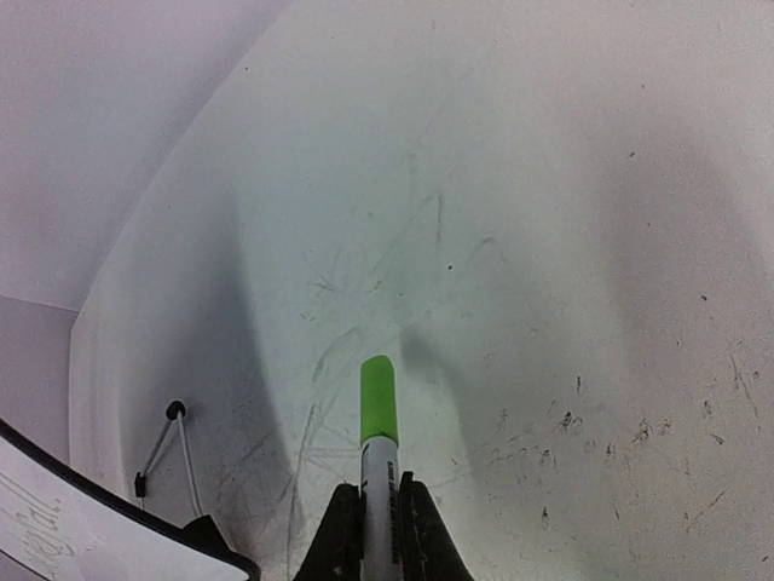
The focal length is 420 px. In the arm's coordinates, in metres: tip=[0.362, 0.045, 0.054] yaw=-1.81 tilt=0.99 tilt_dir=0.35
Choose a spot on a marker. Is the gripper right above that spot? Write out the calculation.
Marker: pixel (380, 475)
Going straight down, the gripper lands at: (387, 502)
Gap right in the picture ≈ -0.002 m
Gap up in the picture ≈ 0.007 m
Picture right, in the arm's axes = (cos(yaw), sin(yaw)) = (cos(-1.81), sin(-1.81)) = (-0.237, -0.972)
Picture up, in the arm's axes = (-sin(yaw), cos(yaw)) = (0.972, -0.237)
Move = gap right · picture right + gap up · picture up = -0.002 · (-0.237, -0.972) + 0.007 · (0.972, -0.237) = (0.007, 0.000) m
Goal = tip + move = (0.362, 0.045) + (0.007, 0.000) = (0.369, 0.045) m
Length of the move = √(0.007² + 0.000²) = 0.007 m
Lined up (within 0.02 m)? 0.007 < 0.02, so yes
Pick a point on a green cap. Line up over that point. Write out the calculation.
Green cap: pixel (377, 372)
Going straight down, the gripper lands at: (387, 502)
Gap right in the picture ≈ -0.025 m
Gap up in the picture ≈ 0.037 m
Picture right, in the arm's axes = (cos(yaw), sin(yaw)) = (cos(-1.81), sin(-1.81)) = (-0.237, -0.972)
Picture up, in the arm's axes = (-sin(yaw), cos(yaw)) = (0.972, -0.237)
Move = gap right · picture right + gap up · picture up = -0.025 · (-0.237, -0.972) + 0.037 · (0.972, -0.237) = (0.042, 0.016) m
Goal = tip + move = (0.362, 0.045) + (0.042, 0.016) = (0.404, 0.061) m
Length of the move = √(0.042² + 0.016²) = 0.045 m
Lined up already (within 0.02 m)? 0.045 ≥ 0.02, so no
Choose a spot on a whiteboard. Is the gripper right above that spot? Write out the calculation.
Whiteboard: pixel (70, 531)
Going straight down, the gripper lands at: (387, 502)
Gap right in the picture ≈ -0.190 m
Gap up in the picture ≈ -0.057 m
Picture right, in the arm's axes = (cos(yaw), sin(yaw)) = (cos(-1.81), sin(-1.81)) = (-0.237, -0.972)
Picture up, in the arm's axes = (-sin(yaw), cos(yaw)) = (0.972, -0.237)
Move = gap right · picture right + gap up · picture up = -0.190 · (-0.237, -0.972) + (-0.057) · (0.972, -0.237) = (-0.010, 0.198) m
Goal = tip + move = (0.362, 0.045) + (-0.010, 0.198) = (0.352, 0.243) m
Length of the move = √((-0.010)² + 0.198²) = 0.198 m
Lined up (within 0.02 m)? 0.198 ≥ 0.02, so no
